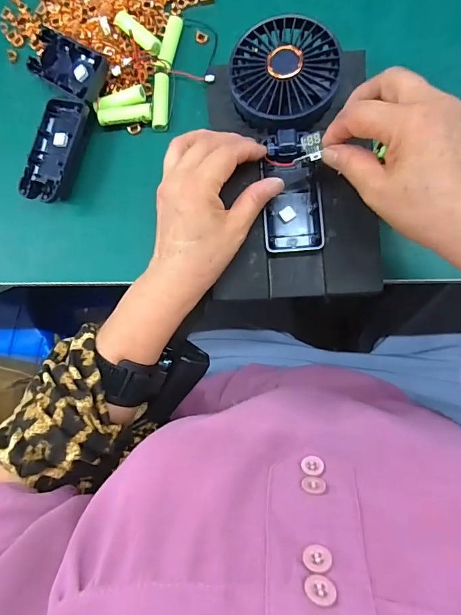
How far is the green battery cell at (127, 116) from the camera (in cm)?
36.4
